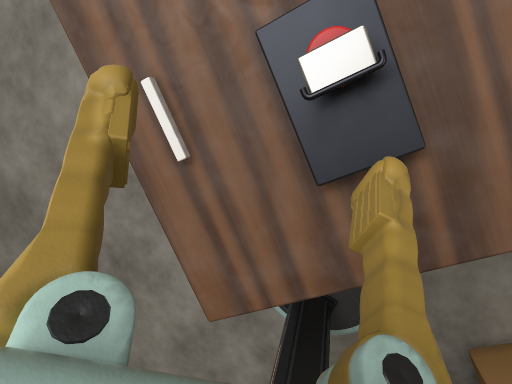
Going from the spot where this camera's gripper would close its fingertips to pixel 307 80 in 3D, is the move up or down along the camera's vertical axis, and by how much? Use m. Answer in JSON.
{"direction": "up", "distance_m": 0.076}

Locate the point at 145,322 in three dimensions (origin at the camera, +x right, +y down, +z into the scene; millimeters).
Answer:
(-519, 613, 1441)

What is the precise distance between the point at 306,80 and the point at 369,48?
2.18 inches

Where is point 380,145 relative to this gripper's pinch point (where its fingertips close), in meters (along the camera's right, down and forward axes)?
(0.121, -0.024, 0.165)

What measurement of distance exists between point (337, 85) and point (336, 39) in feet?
0.121

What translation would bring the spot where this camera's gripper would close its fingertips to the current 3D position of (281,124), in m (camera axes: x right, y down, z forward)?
(0.027, -0.052, 0.200)

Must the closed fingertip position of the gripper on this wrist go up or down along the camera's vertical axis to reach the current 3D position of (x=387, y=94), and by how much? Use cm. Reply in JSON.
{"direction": "up", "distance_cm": 6.9}

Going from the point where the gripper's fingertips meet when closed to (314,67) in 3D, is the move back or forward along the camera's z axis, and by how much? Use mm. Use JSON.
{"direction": "forward", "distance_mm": 131}

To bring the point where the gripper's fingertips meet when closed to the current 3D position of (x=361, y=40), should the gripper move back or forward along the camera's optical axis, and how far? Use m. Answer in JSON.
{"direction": "forward", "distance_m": 0.117}

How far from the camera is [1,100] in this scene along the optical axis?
131.9 centimetres

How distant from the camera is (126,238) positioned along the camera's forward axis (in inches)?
52.80

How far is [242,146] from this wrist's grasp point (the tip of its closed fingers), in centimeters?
22.0

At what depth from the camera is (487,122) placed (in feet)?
0.938

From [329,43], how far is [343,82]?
34mm

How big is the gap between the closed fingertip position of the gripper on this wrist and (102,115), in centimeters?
6.2

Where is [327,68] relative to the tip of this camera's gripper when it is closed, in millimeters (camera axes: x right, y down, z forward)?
(60, -84, 129)

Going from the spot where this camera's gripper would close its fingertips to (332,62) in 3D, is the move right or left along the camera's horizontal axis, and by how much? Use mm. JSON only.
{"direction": "right", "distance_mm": 64}

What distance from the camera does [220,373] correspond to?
140.5cm

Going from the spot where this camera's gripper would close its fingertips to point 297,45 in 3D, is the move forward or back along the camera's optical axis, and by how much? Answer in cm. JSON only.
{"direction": "forward", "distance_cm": 16.1}

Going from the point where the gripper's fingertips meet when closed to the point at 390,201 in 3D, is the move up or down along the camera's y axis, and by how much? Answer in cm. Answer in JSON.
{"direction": "down", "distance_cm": 2.5}
